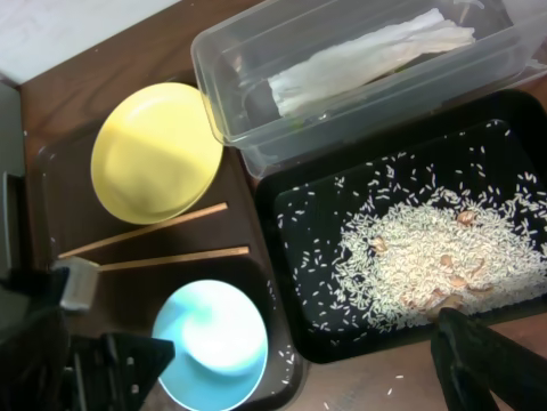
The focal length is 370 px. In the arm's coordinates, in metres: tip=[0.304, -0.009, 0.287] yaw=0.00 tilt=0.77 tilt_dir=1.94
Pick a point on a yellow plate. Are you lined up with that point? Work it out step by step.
Yellow plate: at (157, 153)
Spot straight below the gripper: (342, 318)
Gap right in the image ~ -0.220 m
Gap up in the image ~ 0.200 m
Image right, in the arm's axes = (cos(yaw), sin(yaw)) = (cos(0.00), sin(0.00)) = (1.000, 0.000)
Image up, in the arm's axes = (-sin(yaw), cos(yaw)) = (0.000, 1.000)
Move = gap right * image right + gap up * image up = -0.220 * (1.000, 0.000) + 0.200 * (0.000, 1.000) = (-0.220, 0.200) m
New position = tip + move = (0.304, -0.009) + (-0.220, 0.200) = (0.084, 0.191) m
Length of the move = sqrt((-0.220)**2 + 0.200**2) = 0.297 m
Lined up (within 0.02 m)? 0.297 >= 0.02, so no
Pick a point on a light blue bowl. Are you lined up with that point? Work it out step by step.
Light blue bowl: at (214, 341)
Spot straight below the gripper: (342, 318)
Gap right in the image ~ -0.132 m
Gap up in the image ~ -0.026 m
Image right, in the arm's axes = (cos(yaw), sin(yaw)) = (cos(0.00), sin(0.00)) = (1.000, 0.000)
Image up, in the arm's axes = (-sin(yaw), cos(yaw)) = (0.000, 1.000)
Move = gap right * image right + gap up * image up = -0.132 * (1.000, 0.000) + (-0.026) * (0.000, 1.000) = (-0.132, -0.026) m
New position = tip + move = (0.304, -0.009) + (-0.132, -0.026) = (0.172, -0.035) m
Length of the move = sqrt((-0.132)**2 + (-0.026)**2) = 0.135 m
Lined up (within 0.02 m)? 0.135 >= 0.02, so no
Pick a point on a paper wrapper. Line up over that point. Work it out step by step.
Paper wrapper: at (374, 63)
Spot straight below the gripper: (342, 318)
Gap right in the image ~ 0.051 m
Gap up in the image ~ 0.263 m
Image right, in the arm's axes = (cos(yaw), sin(yaw)) = (cos(0.00), sin(0.00)) = (1.000, 0.000)
Image up, in the arm's axes = (-sin(yaw), cos(yaw)) = (0.000, 1.000)
Move = gap right * image right + gap up * image up = 0.051 * (1.000, 0.000) + 0.263 * (0.000, 1.000) = (0.051, 0.263) m
New position = tip + move = (0.304, -0.009) + (0.051, 0.263) = (0.355, 0.254) m
Length of the move = sqrt(0.051**2 + 0.263**2) = 0.268 m
Lined up before the move (within 0.02 m)? 0.268 >= 0.02, so no
